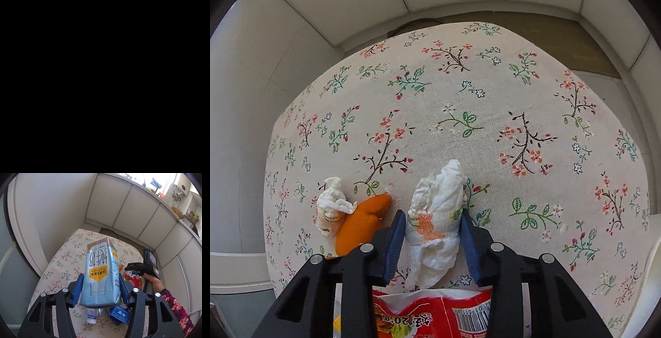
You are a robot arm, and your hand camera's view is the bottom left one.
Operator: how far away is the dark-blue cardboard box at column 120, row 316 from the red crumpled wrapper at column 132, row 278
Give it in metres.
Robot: about 0.188 m
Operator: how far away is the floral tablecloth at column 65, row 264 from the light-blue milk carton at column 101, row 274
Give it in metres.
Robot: about 0.262 m
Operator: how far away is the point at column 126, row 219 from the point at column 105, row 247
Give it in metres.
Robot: about 0.934 m
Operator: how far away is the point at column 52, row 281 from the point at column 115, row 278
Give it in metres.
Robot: about 0.269 m
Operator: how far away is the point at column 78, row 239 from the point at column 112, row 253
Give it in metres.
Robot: about 0.357 m
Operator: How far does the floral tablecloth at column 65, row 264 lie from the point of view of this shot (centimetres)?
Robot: about 31.4 cm
